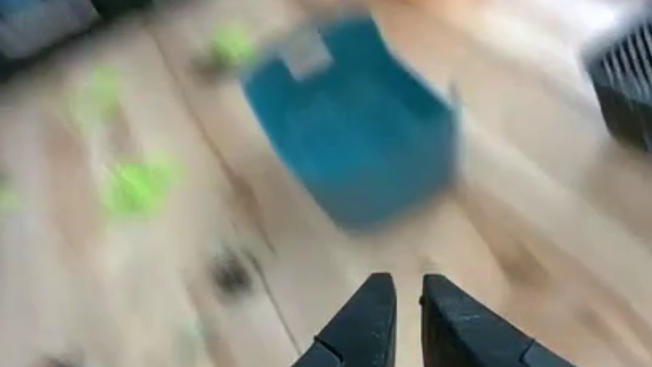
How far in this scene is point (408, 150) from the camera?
10.59 inches

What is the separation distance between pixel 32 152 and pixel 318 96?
0.27m

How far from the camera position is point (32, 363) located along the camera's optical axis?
31.4 centimetres

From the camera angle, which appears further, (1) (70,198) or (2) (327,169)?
(1) (70,198)

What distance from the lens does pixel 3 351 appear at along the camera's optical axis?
1.077 feet

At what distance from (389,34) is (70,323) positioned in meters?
0.31

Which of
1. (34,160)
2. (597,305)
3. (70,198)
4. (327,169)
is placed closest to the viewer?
(597,305)

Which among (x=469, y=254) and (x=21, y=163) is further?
(x=21, y=163)

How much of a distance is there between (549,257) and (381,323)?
0.644 feet

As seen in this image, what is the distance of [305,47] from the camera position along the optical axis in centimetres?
38.0

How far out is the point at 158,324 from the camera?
0.30 metres

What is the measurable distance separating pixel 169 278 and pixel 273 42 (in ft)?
0.79

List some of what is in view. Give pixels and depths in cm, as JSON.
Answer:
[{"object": "teal bin", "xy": [348, 122], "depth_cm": 36.1}]

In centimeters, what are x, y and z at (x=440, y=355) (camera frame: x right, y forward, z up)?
(1.9, 8.5, -2.9)

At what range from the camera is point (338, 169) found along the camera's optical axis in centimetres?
33.2

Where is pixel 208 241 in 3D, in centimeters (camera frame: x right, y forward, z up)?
(-7.4, 33.4, -3.7)

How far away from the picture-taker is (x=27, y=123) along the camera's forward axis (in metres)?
0.52

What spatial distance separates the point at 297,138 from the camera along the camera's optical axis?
366 millimetres
